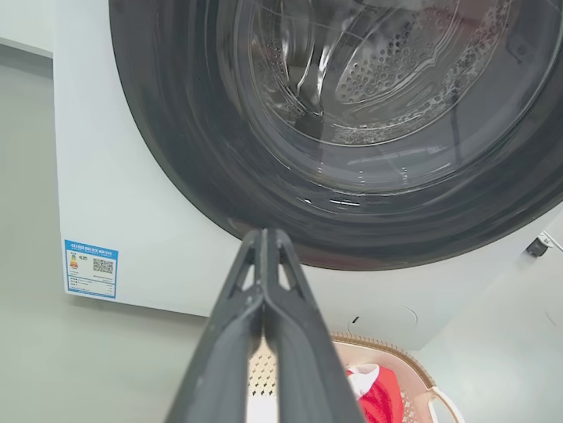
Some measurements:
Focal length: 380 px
Q1. Taking depth into account, what's the distance between the spot at <386, 105> and the spot at <40, 173> in cm?
A1. The estimated distance from the spot at <40, 173> to the spot at <386, 105> is 71.3cm.

Q2. The spot at <361, 109> to the spot at <505, 217>, how far in cm?
A2. The straight-line distance between the spot at <361, 109> and the spot at <505, 217> is 20.9cm.

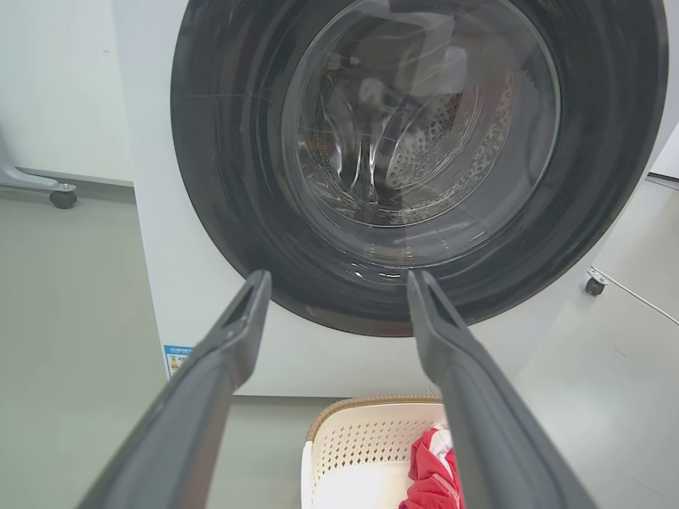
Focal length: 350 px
Q3. Taking depth into account, what's the distance between the spot at <622, 160> and the spot at <310, 408> in cm?
A3. The estimated distance from the spot at <310, 408> to the spot at <622, 160> is 59.5cm.

Q4. The spot at <580, 116> to the spot at <90, 435>, how far in cm?
A4. The straight-line distance between the spot at <580, 116> and the spot at <90, 435> is 79.2cm.

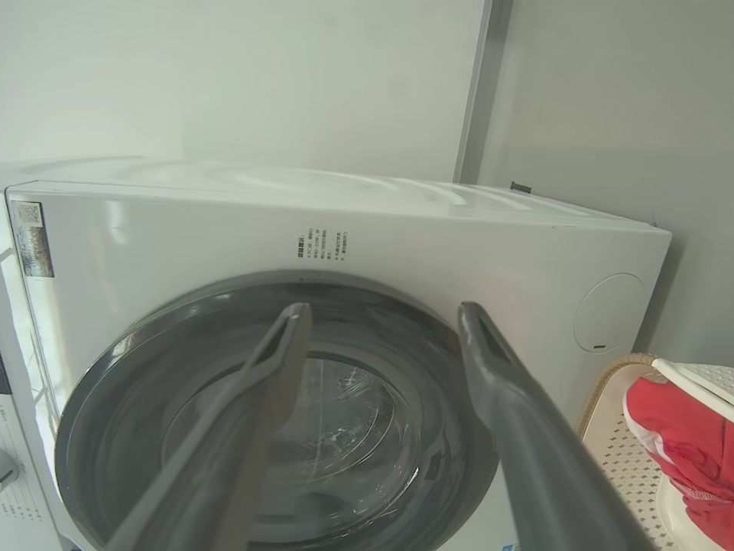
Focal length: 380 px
Q5. Taking depth into account, what's the distance between the spot at <404, 85> and the spot at <650, 490> in cm?
A5. The estimated distance from the spot at <650, 490> to the spot at <404, 85> is 95.1cm.

Q6. The spot at <511, 208> to the spot at <355, 164>, how far in cm?
A6. The straight-line distance between the spot at <511, 208> and the spot at <355, 164> is 58.2cm.

